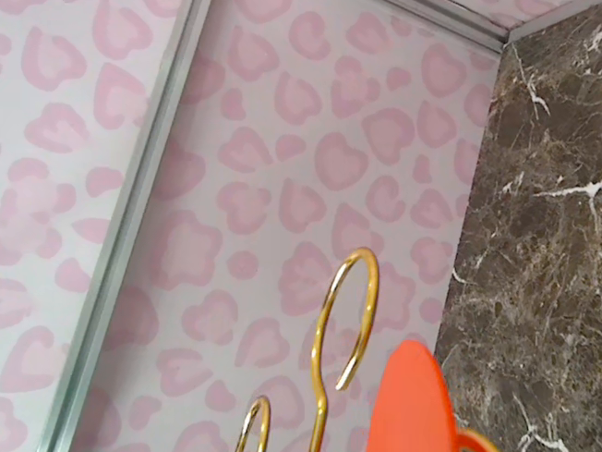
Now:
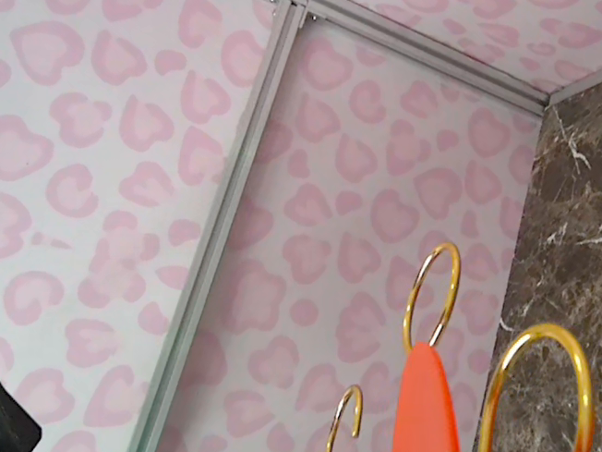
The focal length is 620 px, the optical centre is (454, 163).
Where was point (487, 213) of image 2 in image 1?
[441, 158]
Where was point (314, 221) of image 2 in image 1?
[252, 167]
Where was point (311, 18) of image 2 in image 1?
out of view
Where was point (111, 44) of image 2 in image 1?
out of view
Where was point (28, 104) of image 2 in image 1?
out of view
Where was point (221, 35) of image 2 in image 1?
out of view
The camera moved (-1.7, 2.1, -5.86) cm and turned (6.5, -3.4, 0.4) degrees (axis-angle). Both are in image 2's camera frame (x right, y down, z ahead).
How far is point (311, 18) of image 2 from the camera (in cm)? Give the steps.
Match in image 1: out of view, so can't triangulate
Estimated depth ≈ 87.1 cm
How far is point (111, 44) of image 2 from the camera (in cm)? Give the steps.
Match in image 1: out of view, so can't triangulate
Estimated depth ≈ 77.4 cm
